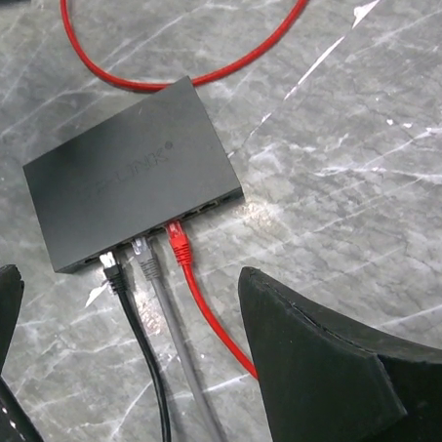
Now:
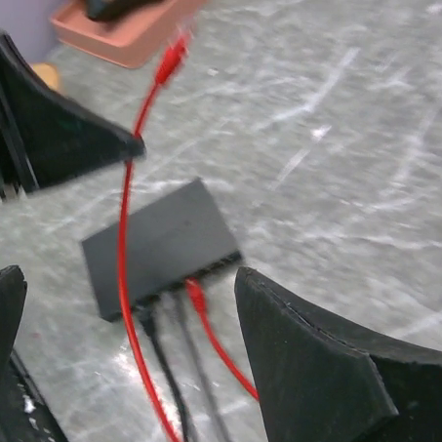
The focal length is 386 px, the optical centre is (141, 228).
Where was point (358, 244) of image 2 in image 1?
[401, 183]
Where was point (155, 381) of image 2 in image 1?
[127, 349]
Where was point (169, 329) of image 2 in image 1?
[144, 286]
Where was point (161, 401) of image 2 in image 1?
[134, 373]
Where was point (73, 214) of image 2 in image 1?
[13, 123]
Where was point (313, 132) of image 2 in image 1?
[353, 9]
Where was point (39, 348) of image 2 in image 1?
out of view
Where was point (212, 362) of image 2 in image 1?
[198, 330]
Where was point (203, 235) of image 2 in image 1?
[191, 165]
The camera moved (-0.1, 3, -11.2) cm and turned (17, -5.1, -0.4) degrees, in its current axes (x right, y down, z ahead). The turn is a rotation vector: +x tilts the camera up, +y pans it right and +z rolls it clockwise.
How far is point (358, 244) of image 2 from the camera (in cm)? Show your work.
Match in image 1: (401, 183)
Lens distortion: small
Corrected for the turn = (401, 183) rotated by (-17, 5.1, 0.4) degrees = (457, 302)
Disparity in x = 457 - 358 = 99 px
Pixels from centre = 457 - 141 = 316 px
Depth = (focal length * move right - pixels from centre * move ahead) / disparity = (386 * (-0.1) - 316 * (-11.2)) / 99 = (-38.6 - (-3539.2)) / 99 = 3500.6 / 99 = 35.4 cm
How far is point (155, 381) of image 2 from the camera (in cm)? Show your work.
Match in image 1: (127, 349)
Lens distortion: small
Corrected for the turn = (127, 349) rotated by (-17, 5.1, 0.4) degrees = (161, 493)
Disparity in y = 493 - 381 = 112 px
Pixels from centre = 493 - 228 = 265 px
Depth = (focal length * move down - pixels from centre * move ahead) / disparity = (386 * 3 - 265 * (-11.2)) / 112 = (1158 - (-2968)) / 112 = 4126 / 112 = 36.8 cm
